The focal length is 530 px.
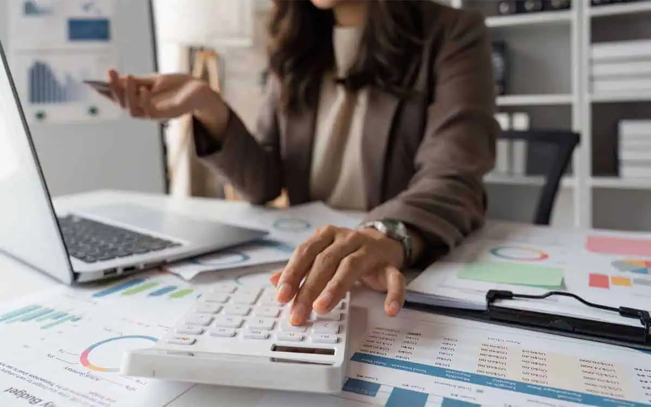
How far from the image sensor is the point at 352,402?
32cm

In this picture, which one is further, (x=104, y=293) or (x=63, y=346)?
(x=104, y=293)

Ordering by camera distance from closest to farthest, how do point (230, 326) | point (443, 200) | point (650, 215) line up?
point (230, 326) < point (443, 200) < point (650, 215)

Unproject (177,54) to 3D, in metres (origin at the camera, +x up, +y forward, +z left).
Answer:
(0.68, 2.39, 0.67)

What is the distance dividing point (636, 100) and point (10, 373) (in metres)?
2.09

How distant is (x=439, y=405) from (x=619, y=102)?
2.09 meters

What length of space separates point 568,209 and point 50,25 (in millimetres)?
1971

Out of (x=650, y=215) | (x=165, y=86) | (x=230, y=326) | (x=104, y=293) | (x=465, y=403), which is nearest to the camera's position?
(x=465, y=403)

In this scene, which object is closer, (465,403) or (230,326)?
(465,403)

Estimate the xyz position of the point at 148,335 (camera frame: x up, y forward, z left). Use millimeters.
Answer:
(-104, 414, 139)

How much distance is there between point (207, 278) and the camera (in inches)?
22.0

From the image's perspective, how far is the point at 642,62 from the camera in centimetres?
179

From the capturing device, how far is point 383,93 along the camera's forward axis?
0.96m

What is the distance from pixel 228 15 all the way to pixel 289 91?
3.52 feet

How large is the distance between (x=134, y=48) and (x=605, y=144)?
174 centimetres

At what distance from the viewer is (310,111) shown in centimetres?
104

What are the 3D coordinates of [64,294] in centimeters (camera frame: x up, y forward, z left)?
(-9, 51, 25)

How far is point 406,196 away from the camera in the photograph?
656mm

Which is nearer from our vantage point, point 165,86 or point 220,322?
point 220,322

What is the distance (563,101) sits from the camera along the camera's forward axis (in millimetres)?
1923

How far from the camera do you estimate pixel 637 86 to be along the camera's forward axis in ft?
5.96

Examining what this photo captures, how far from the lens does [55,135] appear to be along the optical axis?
1271mm

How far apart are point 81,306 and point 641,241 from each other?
64cm
